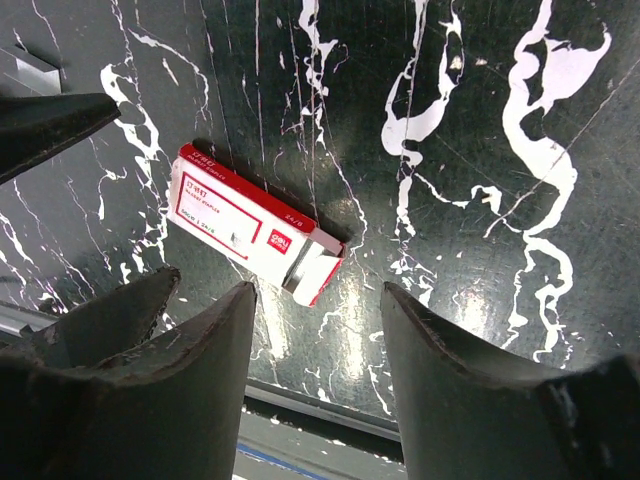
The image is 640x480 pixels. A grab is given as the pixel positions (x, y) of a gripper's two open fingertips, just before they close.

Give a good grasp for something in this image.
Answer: [[246, 286], [265, 140]]

